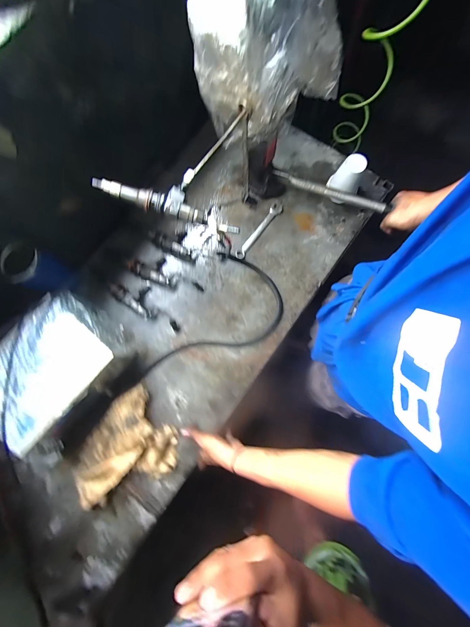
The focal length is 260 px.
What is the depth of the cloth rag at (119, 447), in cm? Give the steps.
Edge pixels: (74, 480), (176, 429)
Actual size parallel to the image plane ≈ 24.7 cm
Apparent size = √((176 - 74)² + (480 - 429)²) = 114 px
Depth = focal length · actual size / apparent size = 260 · 24.7 / 114 = 56.3 cm
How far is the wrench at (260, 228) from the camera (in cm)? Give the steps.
Edge pixels: (281, 203), (236, 258)
Actual size parallel to the image plane ≈ 17.9 cm
Apparent size = √((281 - 236)² + (258 - 203)²) = 71 px
Depth = focal length · actual size / apparent size = 260 · 17.9 / 71 = 65.5 cm
